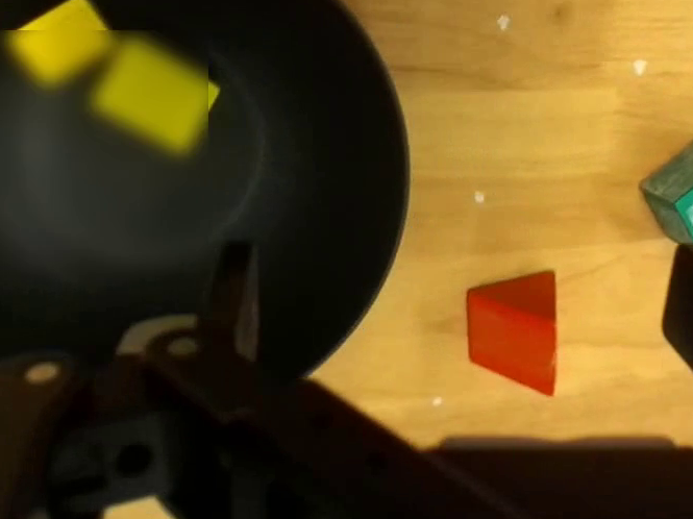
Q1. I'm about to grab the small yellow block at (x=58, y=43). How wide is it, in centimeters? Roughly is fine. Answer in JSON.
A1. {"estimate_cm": 2}

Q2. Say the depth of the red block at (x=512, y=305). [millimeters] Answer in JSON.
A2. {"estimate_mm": 353}

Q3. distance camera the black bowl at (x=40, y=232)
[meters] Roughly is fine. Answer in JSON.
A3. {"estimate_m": 0.29}

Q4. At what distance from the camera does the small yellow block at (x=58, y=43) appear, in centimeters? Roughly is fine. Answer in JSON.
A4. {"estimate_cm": 27}

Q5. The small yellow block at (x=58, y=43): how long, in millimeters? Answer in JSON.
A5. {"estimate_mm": 32}

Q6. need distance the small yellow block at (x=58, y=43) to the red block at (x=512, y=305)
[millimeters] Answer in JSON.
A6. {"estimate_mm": 223}

